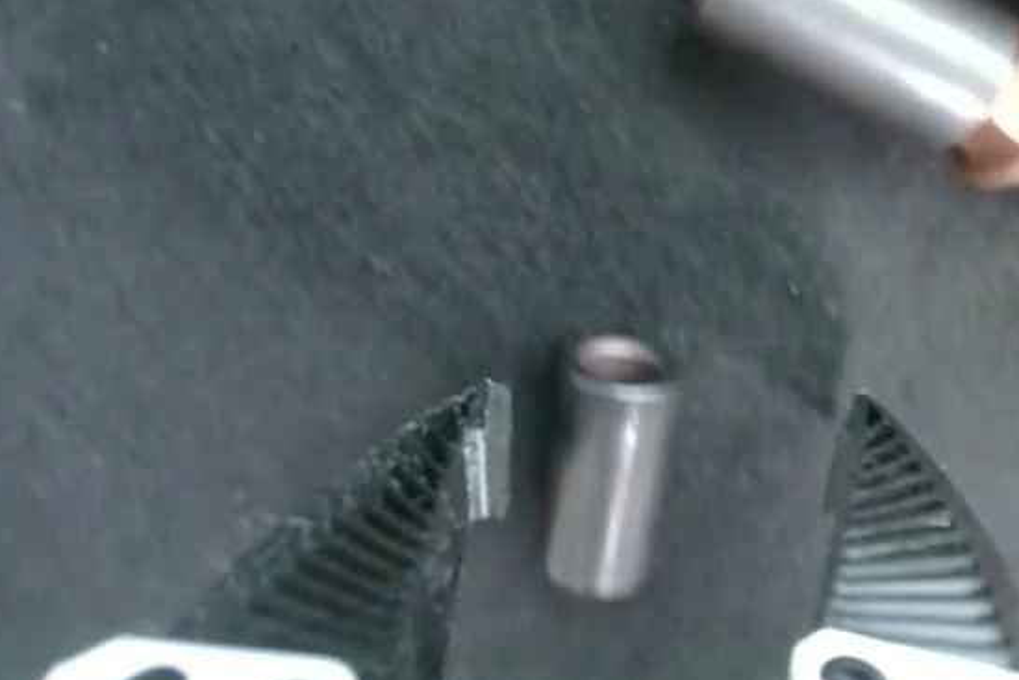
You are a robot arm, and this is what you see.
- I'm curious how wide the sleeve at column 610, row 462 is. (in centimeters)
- 1.6cm
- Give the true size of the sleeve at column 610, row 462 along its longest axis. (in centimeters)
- 4.1cm
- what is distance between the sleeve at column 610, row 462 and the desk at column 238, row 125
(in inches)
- 2.8in
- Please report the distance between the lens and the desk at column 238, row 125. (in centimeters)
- 11.4cm
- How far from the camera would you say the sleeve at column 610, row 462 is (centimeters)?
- 12.1cm
